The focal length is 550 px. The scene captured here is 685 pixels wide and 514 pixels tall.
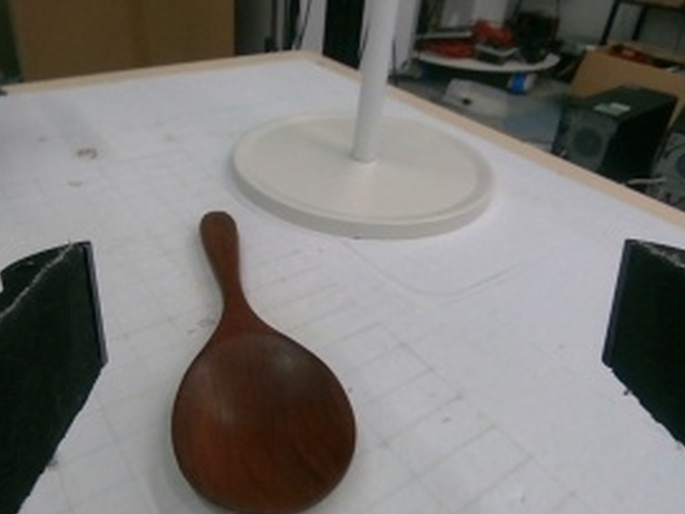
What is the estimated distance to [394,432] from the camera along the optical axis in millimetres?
236

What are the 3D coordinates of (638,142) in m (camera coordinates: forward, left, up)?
(1.657, -0.855, 0.335)

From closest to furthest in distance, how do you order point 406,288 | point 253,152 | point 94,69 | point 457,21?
point 406,288 < point 253,152 < point 94,69 < point 457,21

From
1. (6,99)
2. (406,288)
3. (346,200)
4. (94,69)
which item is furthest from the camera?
(94,69)

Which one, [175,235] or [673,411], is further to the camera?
[175,235]

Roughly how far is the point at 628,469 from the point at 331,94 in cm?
47.5

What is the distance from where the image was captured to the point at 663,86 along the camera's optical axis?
2276 mm

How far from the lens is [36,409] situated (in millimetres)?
69

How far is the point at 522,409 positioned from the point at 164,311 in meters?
0.180

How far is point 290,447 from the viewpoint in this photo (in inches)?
8.05

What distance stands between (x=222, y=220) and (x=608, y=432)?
0.759ft

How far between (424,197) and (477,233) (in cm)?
4.3

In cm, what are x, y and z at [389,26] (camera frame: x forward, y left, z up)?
(38.5, -3.2, 16.3)

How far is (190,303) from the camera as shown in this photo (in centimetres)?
29.1

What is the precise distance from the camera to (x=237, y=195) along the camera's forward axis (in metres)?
0.395

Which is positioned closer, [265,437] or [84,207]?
[265,437]

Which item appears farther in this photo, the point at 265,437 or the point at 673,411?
the point at 265,437

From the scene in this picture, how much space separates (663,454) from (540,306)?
0.318 feet

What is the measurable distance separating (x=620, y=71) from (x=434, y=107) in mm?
2193

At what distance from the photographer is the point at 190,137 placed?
0.474 m

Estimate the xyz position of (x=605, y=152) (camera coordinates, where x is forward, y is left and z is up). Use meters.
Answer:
(1.581, -0.728, 0.293)

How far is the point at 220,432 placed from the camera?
206 mm

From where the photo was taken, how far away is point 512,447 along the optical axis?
0.236m
